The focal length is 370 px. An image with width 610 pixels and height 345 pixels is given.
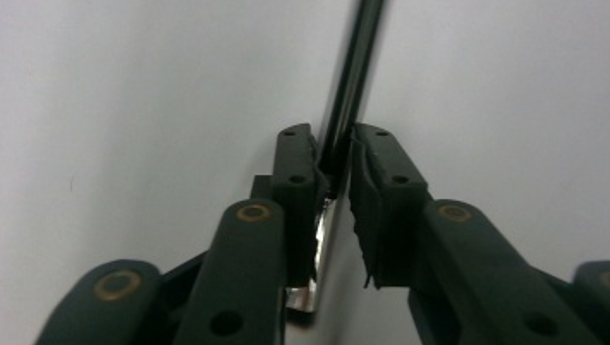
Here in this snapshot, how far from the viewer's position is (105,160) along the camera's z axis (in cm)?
10.9

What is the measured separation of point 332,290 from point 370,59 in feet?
0.23

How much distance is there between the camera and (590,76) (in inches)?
4.22

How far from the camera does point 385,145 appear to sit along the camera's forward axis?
0.288 ft

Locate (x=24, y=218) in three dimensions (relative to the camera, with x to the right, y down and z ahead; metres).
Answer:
(-0.084, 0.014, 0.111)

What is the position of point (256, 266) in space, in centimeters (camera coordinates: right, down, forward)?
(-0.7, 1.4, 5.7)

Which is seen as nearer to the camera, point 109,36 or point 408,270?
point 408,270

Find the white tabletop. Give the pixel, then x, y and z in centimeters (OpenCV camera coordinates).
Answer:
[114,95], at (-5.5, -2.2, 10.8)

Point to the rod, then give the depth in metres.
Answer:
(359, 60), 0.107 metres

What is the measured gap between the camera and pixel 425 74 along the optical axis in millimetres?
107

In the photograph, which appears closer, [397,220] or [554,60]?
[397,220]

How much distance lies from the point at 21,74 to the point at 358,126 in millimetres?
98

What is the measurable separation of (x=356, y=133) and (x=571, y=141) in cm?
6.5

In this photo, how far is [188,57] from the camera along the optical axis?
4.20 inches

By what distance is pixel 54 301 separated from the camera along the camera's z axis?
114mm

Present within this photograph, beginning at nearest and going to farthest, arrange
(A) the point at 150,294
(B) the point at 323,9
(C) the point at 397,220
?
1. (A) the point at 150,294
2. (C) the point at 397,220
3. (B) the point at 323,9

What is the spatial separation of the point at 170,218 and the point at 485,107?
0.322 ft

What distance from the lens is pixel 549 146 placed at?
0.11 m

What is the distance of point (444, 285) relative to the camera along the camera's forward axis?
0.197 feet
